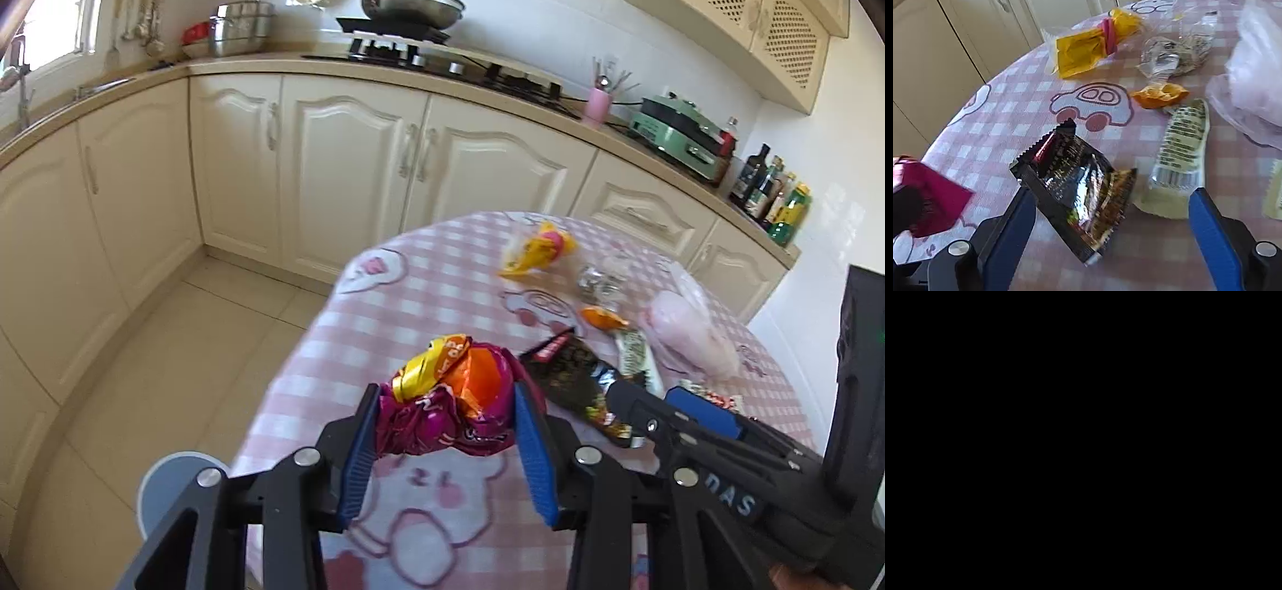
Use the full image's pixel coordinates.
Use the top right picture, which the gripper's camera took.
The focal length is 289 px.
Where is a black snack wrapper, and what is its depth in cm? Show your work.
Position in the image: (1079, 184)
Edges: (1046, 217), (1111, 163)
Size in pixels = sqrt((1111 - 1046)**2 + (217 - 163)**2) = 85 px
Physical size ~ 4.3 cm
Depth = focal length * physical size / size in pixels = 289 * 4.3 / 85 = 14.6 cm
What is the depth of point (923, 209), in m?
0.119
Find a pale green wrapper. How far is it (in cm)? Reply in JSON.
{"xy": [1180, 149], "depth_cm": 15.4}
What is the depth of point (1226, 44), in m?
0.219
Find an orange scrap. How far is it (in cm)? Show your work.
Position in the image: (1159, 95)
Edges: (1135, 101), (1185, 88)
Size in pixels = sqrt((1185 - 1135)**2 + (101 - 88)**2) = 52 px
Physical size ~ 3.4 cm
Depth = focal length * physical size / size in pixels = 289 * 3.4 / 52 = 18.9 cm
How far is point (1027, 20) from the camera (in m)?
0.958
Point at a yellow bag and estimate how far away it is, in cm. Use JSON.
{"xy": [1093, 42], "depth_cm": 22.3}
